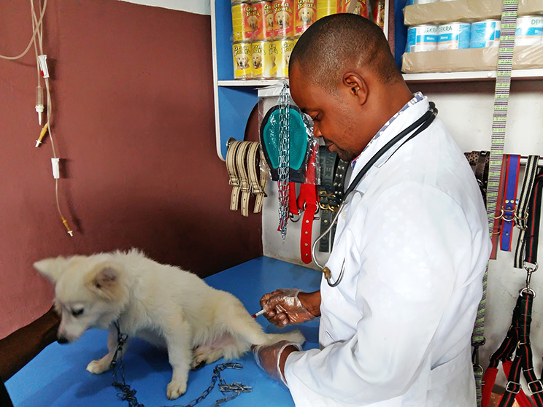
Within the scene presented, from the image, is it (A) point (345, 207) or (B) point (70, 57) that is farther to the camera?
(B) point (70, 57)

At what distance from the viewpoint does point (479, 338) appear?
40.1 inches

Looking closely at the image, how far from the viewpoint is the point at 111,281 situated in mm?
1014

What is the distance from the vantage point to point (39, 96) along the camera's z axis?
43.3 inches

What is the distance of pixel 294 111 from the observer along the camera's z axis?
1.29 meters

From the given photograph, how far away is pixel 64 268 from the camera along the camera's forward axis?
3.34ft

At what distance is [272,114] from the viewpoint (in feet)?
4.40

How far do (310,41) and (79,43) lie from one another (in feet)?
2.81

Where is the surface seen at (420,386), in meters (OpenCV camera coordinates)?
(0.25, 0.31, 0.65)

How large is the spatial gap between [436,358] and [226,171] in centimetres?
119

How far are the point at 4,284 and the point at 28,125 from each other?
472mm

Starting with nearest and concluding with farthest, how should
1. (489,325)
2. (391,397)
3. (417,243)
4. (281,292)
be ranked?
1. (417,243)
2. (391,397)
3. (281,292)
4. (489,325)

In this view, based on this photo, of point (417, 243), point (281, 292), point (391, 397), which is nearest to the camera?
point (417, 243)

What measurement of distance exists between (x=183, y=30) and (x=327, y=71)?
978 millimetres

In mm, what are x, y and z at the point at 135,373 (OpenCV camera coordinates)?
(-383, 477, 1087)

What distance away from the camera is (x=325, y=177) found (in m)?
1.26

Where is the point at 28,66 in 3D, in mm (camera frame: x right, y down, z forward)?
(-683, -385, 1088)

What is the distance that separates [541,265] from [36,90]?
5.30 feet

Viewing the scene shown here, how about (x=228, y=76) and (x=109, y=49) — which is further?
(x=228, y=76)

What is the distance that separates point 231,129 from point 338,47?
96 cm

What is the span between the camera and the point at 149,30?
1322 millimetres

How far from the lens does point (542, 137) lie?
1154 millimetres

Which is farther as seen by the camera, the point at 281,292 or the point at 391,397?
the point at 281,292
